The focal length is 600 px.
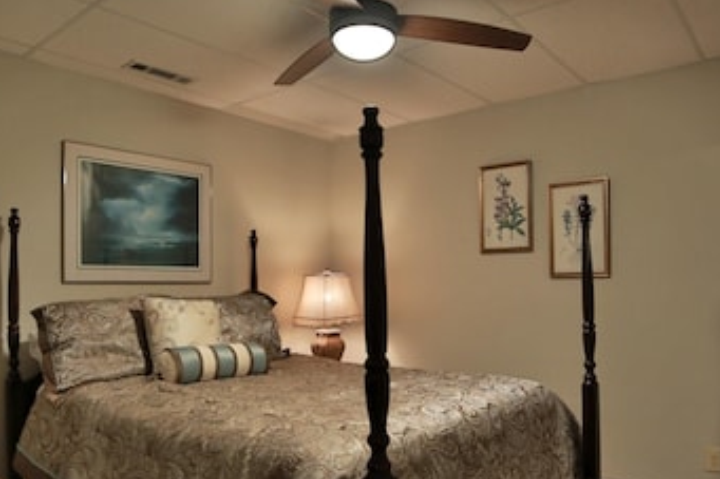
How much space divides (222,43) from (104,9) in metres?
0.54

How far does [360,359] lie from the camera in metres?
4.68

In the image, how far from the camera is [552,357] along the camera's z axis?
11.9ft

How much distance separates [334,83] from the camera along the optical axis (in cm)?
354

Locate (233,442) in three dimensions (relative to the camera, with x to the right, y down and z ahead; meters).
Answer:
(-0.40, 0.64, 1.83)

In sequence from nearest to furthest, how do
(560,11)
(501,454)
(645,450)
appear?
1. (501,454)
2. (560,11)
3. (645,450)

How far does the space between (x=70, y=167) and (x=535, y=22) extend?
8.07 ft

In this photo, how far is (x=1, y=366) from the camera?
3.00 metres

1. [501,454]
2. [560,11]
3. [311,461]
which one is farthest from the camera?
[560,11]

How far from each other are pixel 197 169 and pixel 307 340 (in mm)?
1482

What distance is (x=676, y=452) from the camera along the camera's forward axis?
318cm

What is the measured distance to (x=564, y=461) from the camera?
2.51 metres

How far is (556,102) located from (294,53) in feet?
5.37

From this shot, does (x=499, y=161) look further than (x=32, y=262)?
Yes

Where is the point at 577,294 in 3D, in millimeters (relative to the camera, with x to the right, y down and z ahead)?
(1291, 337, 3566)

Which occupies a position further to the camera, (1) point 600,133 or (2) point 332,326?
(2) point 332,326

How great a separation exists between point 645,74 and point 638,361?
1597 millimetres

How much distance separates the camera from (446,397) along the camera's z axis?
2.25 meters

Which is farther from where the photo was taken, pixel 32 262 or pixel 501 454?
pixel 32 262

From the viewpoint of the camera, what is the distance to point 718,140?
3.19 metres

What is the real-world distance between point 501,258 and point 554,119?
0.90m

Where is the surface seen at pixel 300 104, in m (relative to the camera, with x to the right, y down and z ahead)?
(-0.38, -0.85, 3.94)

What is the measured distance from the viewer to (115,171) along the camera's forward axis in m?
3.46
